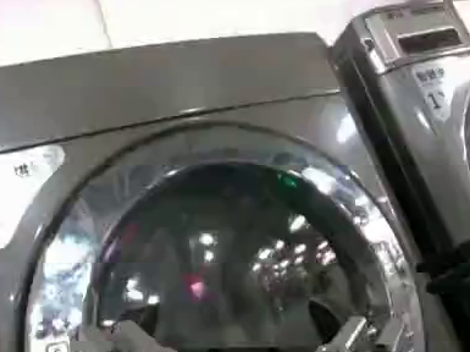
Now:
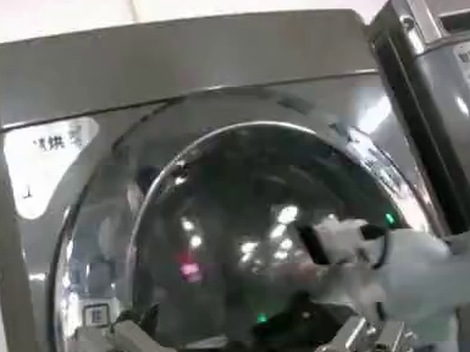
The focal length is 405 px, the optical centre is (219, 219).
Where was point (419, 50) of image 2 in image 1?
[380, 70]
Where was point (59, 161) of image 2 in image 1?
[25, 190]
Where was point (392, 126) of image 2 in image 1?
[356, 145]
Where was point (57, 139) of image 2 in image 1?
[23, 168]
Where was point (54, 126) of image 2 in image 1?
[19, 155]
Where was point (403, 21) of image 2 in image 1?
[364, 42]
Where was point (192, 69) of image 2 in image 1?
[158, 94]
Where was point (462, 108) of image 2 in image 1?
[422, 124]
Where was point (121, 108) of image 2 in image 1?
[87, 134]
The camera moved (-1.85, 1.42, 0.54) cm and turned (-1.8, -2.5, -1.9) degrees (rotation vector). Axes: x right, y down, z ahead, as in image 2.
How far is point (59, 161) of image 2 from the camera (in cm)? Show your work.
Match in image 1: (25, 190)
Lens distortion: small
Without the rotation = (25, 190) rotated by (1.8, 2.5, 1.9) degrees = (47, 172)
Shift in x = 47 - 59 = -12 px
Pixels from centre = 47 - 219 = -172 px
Depth = (focal length * move right - pixels from centre * move ahead) / shift = (405 * (-1.85) - (-172) * 0.54) / (-12) = (-749.25 - (-92.88)) / (-12) = -656.37 / (-12) = 54.7 cm
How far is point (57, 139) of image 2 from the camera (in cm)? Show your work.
Match in image 1: (23, 168)
Lens distortion: small
Without the rotation = (23, 168) rotated by (1.8, 2.5, 1.9) degrees = (45, 150)
Shift in x = 45 - 57 = -12 px
Pixels from centre = 45 - 219 = -174 px
Depth = (focal length * move right - pixels from centre * move ahead) / shift = (405 * (-1.85) - (-174) * 0.54) / (-12) = (-749.25 - (-93.96)) / (-12) = -655.29 / (-12) = 54.6 cm
